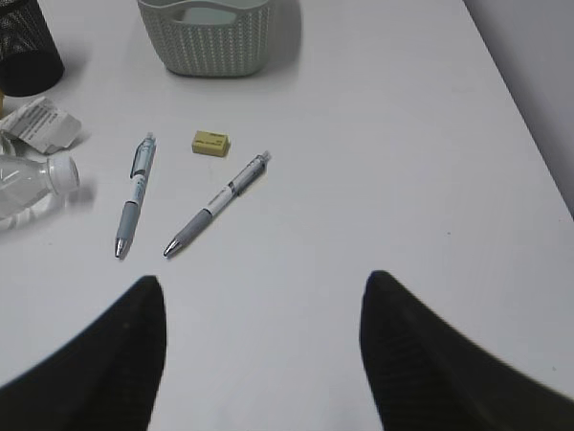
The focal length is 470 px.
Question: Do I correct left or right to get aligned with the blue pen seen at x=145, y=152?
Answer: Left.

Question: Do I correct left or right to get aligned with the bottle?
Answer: Left.

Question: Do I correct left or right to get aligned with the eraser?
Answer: Left.

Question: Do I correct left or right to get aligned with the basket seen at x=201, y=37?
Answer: Left.

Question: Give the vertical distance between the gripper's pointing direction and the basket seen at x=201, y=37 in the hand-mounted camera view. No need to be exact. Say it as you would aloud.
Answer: Up three centimetres.

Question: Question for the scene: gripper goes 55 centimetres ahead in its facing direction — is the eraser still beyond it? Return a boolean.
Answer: False

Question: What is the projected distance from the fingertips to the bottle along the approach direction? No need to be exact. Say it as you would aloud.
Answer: Twenty-seven centimetres.

